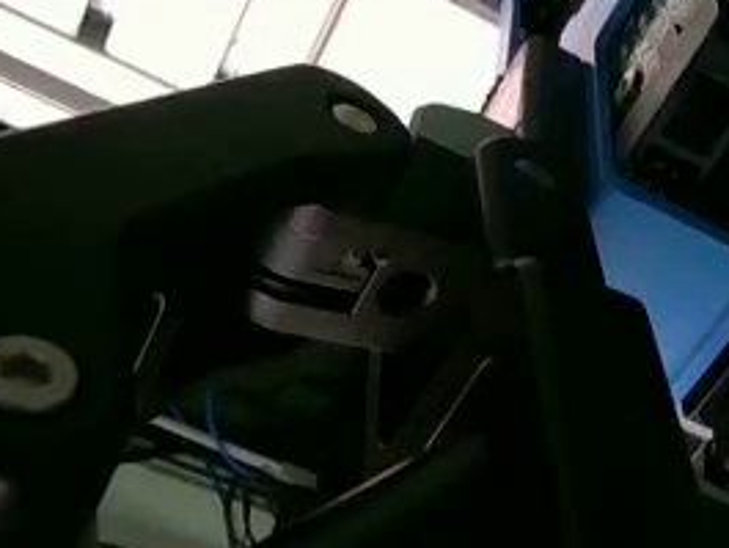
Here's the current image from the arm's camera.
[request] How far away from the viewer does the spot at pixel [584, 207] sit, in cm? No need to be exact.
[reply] 11
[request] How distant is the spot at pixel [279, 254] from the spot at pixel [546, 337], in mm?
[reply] 30
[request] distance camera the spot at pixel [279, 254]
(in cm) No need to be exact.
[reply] 11
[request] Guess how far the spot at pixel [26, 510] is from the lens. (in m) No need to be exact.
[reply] 0.07
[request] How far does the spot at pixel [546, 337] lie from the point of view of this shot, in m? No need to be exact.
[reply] 0.09
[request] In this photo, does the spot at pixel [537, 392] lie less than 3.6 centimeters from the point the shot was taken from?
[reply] no
